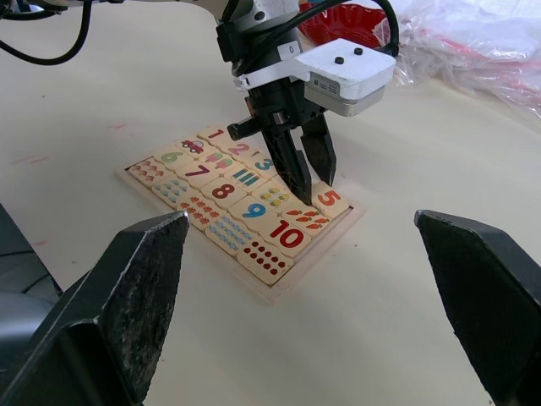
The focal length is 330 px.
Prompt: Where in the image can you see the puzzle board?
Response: x=279, y=291

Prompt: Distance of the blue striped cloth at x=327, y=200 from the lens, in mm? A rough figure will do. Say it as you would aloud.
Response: no blue striped cloth in this image

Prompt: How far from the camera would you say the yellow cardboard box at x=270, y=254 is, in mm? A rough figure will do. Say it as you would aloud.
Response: not in frame

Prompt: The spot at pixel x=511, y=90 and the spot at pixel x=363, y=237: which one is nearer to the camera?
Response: the spot at pixel x=363, y=237

